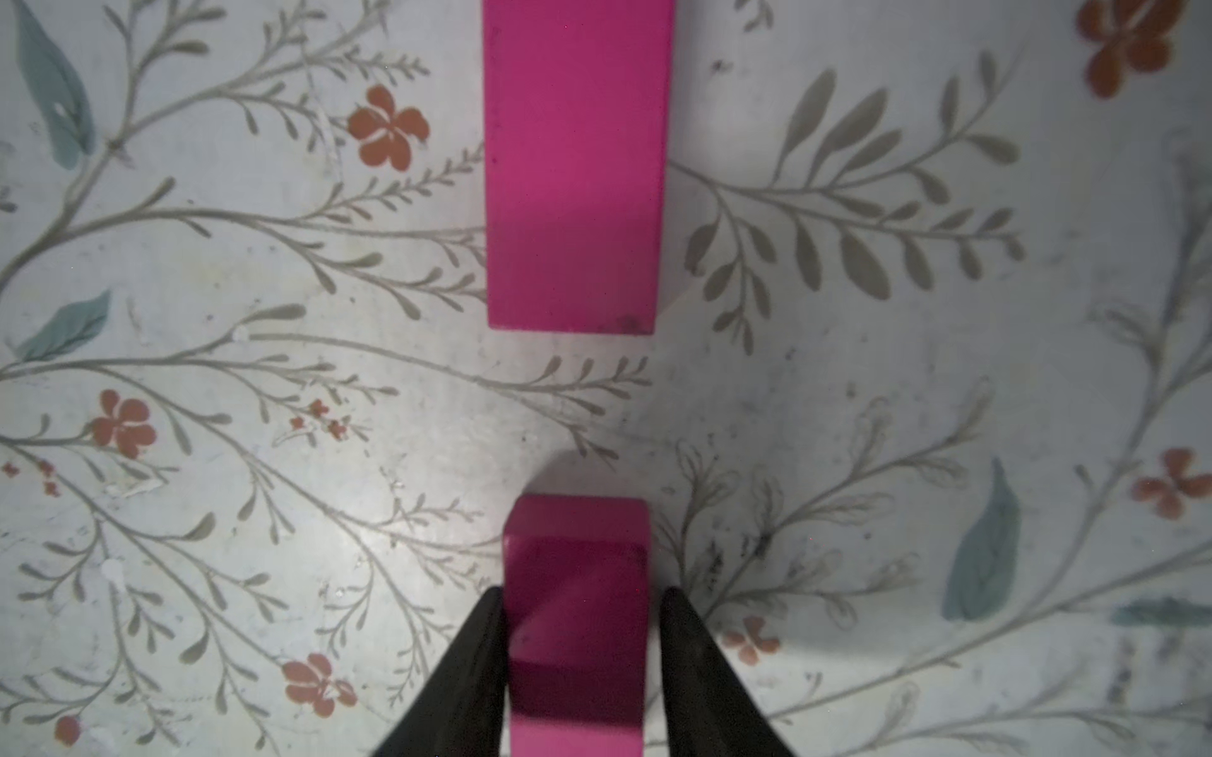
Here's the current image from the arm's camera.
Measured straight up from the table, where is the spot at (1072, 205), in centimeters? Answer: about 0.0 cm
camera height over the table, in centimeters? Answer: about 8.6 cm
